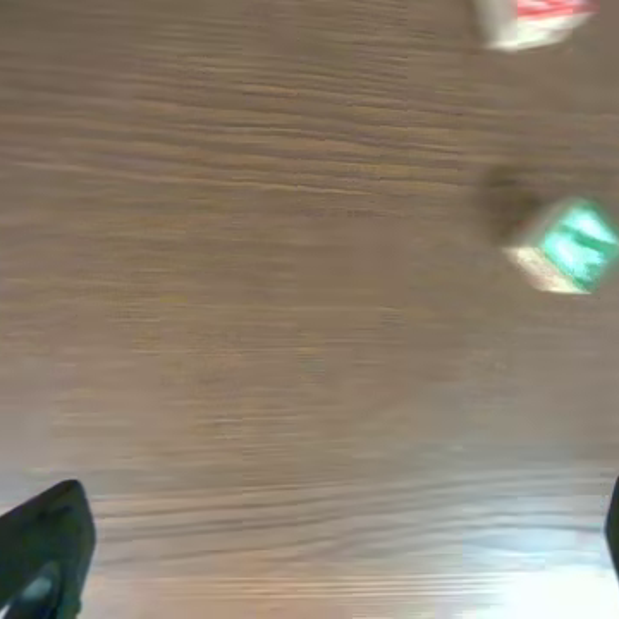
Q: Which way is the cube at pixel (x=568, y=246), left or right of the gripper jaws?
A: right
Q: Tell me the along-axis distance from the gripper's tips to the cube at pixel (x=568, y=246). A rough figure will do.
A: about 15 centimetres
